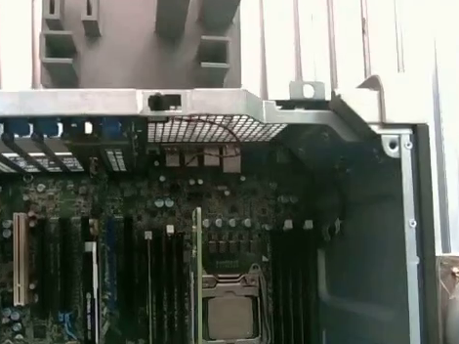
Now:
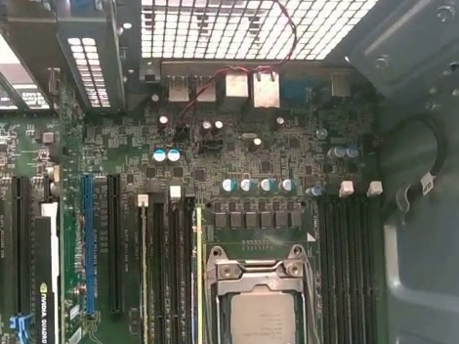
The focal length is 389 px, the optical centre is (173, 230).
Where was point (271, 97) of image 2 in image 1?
[234, 166]
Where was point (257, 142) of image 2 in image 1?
[226, 193]
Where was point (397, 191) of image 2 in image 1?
[323, 227]
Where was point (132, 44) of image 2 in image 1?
[141, 138]
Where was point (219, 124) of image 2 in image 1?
[200, 181]
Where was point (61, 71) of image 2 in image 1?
[97, 159]
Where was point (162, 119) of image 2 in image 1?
[161, 178]
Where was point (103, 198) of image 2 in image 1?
[120, 232]
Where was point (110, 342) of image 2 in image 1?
[126, 331]
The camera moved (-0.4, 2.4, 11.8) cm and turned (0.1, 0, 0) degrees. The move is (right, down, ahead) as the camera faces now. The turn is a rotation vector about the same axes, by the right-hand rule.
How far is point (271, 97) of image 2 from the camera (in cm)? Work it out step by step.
Same point in image 1: (234, 166)
Lens distortion: small
Without the rotation = (234, 166) rotated by (-0.1, 0, 0) degrees = (234, 167)
Parallax in y = 167 - 97 = 70 px
Pixels from centre = 167 - 230 = -63 px
Depth = (focal length · move down - pixels from centre · move ahead) / parallax = (389 · 2.4 - (-63) · 11.8) / 70 = (933.6 - (-743.4)) / 70 = 1677 / 70 = 24.0 cm
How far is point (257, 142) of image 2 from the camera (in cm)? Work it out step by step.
Same point in image 1: (226, 193)
Lens distortion: small
Without the rotation = (226, 193) rotated by (-0.1, 0, 0) degrees = (226, 194)
Parallax in y = 194 - 142 = 52 px
Pixels from centre = 194 - 230 = -36 px
Depth = (focal length · move down - pixels from centre · move ahead) / parallax = (389 · 2.4 - (-36) · 11.8) / 52 = (933.6 - (-424.8)) / 52 = 1358.4 / 52 = 26.1 cm
